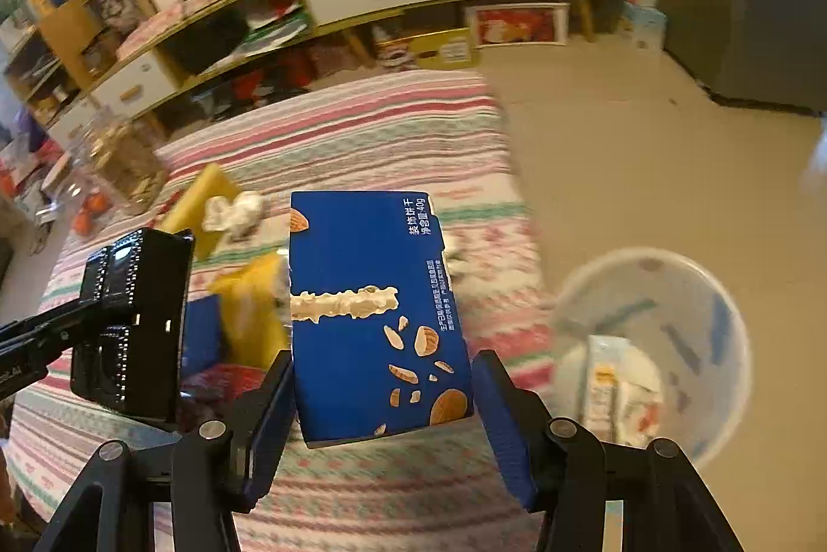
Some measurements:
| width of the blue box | 5.6 centimetres |
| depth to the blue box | 11.7 centimetres |
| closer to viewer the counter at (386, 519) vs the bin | The counter |
